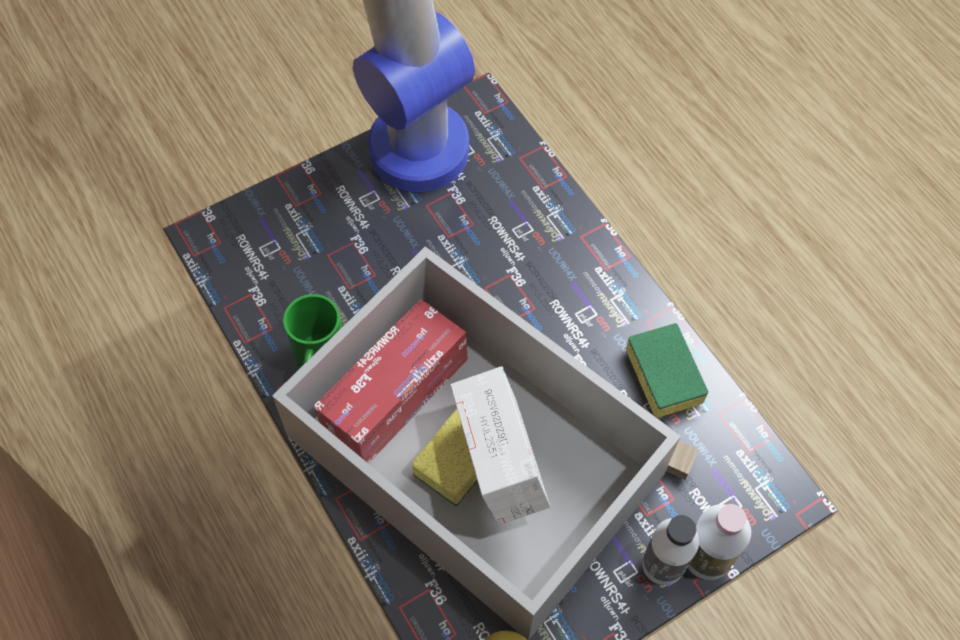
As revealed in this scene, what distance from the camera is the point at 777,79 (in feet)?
8.88

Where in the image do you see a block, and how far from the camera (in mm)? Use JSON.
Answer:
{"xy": [682, 460], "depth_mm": 1359}

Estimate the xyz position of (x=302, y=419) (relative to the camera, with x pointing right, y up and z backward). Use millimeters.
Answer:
(-198, -111, -1272)

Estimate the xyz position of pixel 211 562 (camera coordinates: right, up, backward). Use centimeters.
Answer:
(-50.7, -45.8, -214.9)

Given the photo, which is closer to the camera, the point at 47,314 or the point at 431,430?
the point at 431,430

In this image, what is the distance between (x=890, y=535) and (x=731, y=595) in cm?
33.8

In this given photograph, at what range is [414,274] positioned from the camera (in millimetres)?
1376

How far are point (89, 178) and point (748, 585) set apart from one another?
5.442 feet

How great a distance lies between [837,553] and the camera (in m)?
2.17

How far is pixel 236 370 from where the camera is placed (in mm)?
2337

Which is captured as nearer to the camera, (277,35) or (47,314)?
(47,314)

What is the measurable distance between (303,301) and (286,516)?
0.93 m

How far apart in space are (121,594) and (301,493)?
376 millimetres

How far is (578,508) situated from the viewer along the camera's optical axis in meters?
1.35

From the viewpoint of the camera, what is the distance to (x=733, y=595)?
212.8cm

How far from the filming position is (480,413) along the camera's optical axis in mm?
1259

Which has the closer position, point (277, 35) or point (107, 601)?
point (107, 601)

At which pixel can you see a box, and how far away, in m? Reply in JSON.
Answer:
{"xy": [499, 446], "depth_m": 1.232}

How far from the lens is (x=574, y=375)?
1320 millimetres
